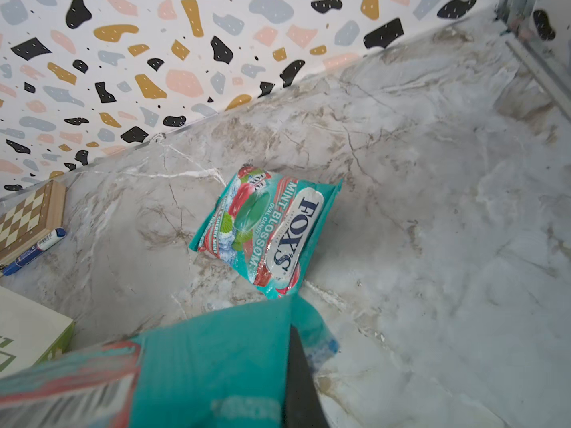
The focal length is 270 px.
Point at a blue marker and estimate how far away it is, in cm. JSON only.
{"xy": [59, 232], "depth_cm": 47.9}
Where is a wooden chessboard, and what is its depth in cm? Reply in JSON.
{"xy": [9, 237], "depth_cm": 50.2}
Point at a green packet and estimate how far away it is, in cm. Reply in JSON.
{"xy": [260, 230], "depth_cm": 28.8}
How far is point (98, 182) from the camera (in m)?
0.531
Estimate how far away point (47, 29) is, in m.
0.391
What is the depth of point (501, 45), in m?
0.328
